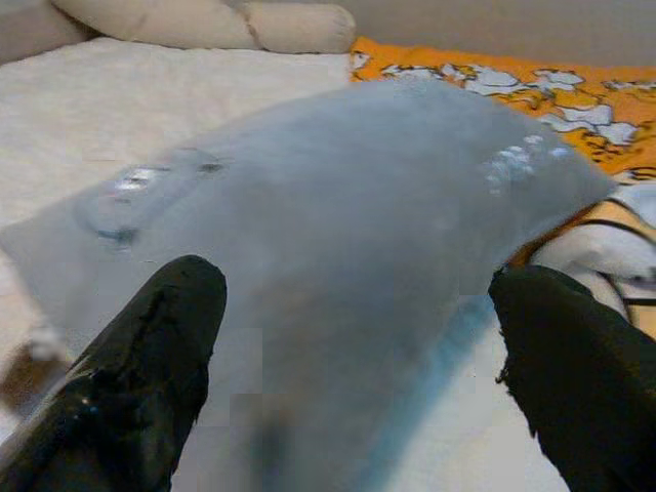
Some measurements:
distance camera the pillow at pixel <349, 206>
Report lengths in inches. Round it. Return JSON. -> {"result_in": 8}
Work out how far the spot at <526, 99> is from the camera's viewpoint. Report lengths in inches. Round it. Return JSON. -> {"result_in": 30}
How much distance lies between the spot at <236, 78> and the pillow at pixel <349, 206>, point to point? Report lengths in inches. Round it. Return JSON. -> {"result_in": 29}
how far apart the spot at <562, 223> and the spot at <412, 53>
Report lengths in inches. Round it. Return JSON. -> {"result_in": 32}
